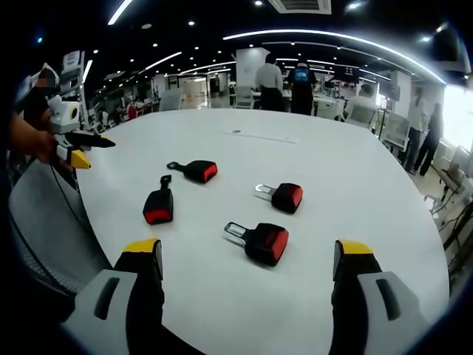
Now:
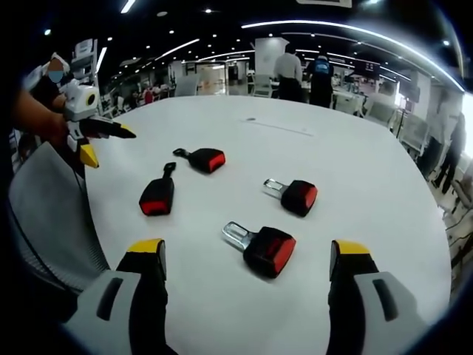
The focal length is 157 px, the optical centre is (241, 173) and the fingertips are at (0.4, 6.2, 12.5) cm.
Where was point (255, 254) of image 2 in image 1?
[255, 245]
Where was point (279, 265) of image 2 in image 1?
[277, 253]
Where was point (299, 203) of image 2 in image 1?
[288, 202]
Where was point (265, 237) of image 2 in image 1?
[262, 231]
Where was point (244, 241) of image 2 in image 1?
[244, 237]
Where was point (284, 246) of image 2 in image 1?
[280, 237]
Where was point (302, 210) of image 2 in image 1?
[291, 208]
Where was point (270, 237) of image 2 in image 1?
[266, 231]
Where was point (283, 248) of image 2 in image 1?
[279, 239]
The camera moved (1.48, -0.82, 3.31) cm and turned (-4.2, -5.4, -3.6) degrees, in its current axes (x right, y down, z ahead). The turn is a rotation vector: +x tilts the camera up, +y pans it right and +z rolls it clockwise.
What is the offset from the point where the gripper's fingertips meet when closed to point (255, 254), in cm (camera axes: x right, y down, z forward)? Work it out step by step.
Same point in image 1: (255, 245)
Lens distortion: small
Corrected for the turn = (255, 245) rotated by (4.2, 5.4, 3.6) degrees = (265, 233)
Shift in y = 233 − 254 = -21 px
Pixels from centre = 233 − 173 = 60 px
Depth = (focal length × move down − pixels from centre × move ahead) ÷ shift = (157 × (-0.82) − 60 × 3.31) ÷ (-21) = (-128.74 − 198.6) ÷ (-21) = -327.34 ÷ (-21) = 15.6 cm
Right of the camera ≈ 1.5 cm
Down from the camera ≈ 8.9 cm
From the fingertips = (right, down, depth) − fingertips = (1.5, 8.9, 15.6) − (0.4, 6.2, 12.5) = (1.1, 2.7, 3.1) cm
Between the fingers? no
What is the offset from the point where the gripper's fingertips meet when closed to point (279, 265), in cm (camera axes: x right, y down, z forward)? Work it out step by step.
Same point in image 1: (277, 253)
Lens distortion: too large to triangulate
Depth ≈ 14.4 cm
Right of the camera ≈ 4.1 cm
Down from the camera ≈ 9.9 cm
From the fingertips = (right, down, depth) − fingertips = (4.1, 9.9, 14.4) − (0.4, 6.2, 12.5) = (3.7, 3.7, 1.9) cm
Between the fingers? no
